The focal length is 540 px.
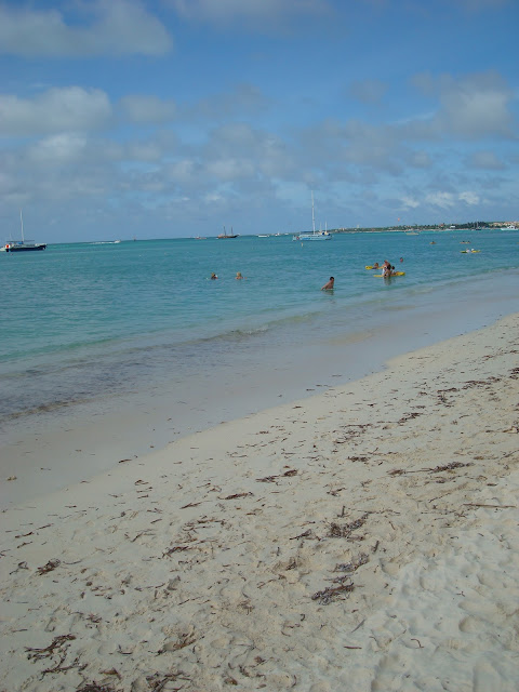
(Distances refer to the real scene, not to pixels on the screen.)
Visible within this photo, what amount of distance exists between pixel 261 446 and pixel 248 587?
3644 mm

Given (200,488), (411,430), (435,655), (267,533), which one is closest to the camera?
(435,655)

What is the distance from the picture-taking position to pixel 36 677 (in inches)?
146

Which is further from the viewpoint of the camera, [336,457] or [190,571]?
[336,457]

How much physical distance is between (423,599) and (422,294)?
94.2 ft

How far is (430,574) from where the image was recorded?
4391 mm

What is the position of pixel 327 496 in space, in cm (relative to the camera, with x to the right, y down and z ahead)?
(76, 169, 604)

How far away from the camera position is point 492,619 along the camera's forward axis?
380 cm

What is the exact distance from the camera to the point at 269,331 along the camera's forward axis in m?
20.4

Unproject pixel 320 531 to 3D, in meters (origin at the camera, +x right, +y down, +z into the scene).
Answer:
(0.60, 1.81, 5.26)

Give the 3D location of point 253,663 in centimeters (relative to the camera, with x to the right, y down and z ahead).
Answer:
(-4, 215, 365)

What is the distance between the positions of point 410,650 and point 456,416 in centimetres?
547

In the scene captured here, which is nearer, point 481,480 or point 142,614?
point 142,614

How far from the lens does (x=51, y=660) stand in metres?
3.85

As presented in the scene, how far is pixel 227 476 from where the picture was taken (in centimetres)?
697

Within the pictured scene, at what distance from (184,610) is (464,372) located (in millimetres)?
9234

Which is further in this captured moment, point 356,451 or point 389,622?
point 356,451

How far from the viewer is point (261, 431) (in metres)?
8.83

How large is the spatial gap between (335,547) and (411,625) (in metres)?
1.16

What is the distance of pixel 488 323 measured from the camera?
64.2ft

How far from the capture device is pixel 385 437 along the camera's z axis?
313 inches

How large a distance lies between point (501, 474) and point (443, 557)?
190 centimetres

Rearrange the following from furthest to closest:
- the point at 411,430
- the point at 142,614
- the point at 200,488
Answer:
the point at 411,430, the point at 200,488, the point at 142,614
